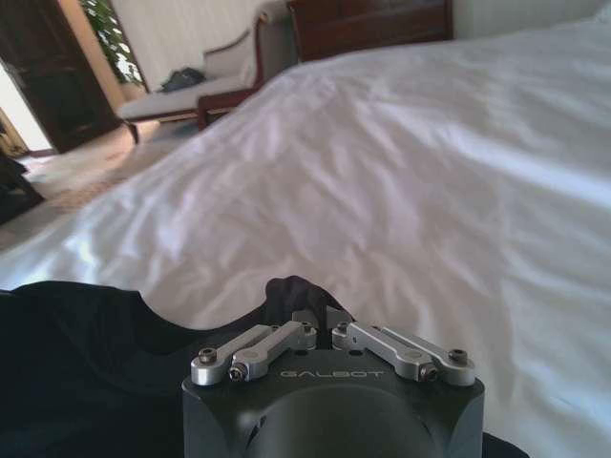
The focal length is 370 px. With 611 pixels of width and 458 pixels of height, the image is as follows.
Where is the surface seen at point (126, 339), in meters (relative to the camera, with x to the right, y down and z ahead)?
(-0.153, 0.095, 0.326)

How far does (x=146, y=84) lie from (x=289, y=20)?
2.124 metres

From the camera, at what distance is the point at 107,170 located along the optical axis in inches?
129.04

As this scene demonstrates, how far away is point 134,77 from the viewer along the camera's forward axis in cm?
490.2

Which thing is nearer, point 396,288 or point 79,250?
point 396,288

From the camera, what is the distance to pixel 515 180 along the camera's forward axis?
18.49 inches

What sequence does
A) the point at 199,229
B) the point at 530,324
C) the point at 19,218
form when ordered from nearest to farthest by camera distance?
the point at 530,324
the point at 199,229
the point at 19,218

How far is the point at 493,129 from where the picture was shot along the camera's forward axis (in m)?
0.572

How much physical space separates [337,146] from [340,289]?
37.9 cm

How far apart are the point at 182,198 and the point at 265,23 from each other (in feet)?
8.134

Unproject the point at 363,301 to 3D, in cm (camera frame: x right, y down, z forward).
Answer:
(6.2, 6.9, 37.1)

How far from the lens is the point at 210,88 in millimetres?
3305

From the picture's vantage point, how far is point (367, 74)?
1.108m

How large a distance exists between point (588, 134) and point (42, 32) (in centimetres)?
521.7

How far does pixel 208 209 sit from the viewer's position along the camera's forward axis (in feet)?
1.945

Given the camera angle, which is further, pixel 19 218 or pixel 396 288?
pixel 19 218

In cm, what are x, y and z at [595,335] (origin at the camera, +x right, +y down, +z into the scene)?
(22.1, 7.8, 27.8)

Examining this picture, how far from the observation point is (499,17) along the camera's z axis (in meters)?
2.761

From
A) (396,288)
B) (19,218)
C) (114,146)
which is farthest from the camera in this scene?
(114,146)

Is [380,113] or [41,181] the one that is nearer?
[380,113]

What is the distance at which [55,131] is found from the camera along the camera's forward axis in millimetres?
4253

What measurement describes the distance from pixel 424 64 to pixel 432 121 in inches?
19.13

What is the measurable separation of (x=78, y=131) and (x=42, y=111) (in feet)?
1.333
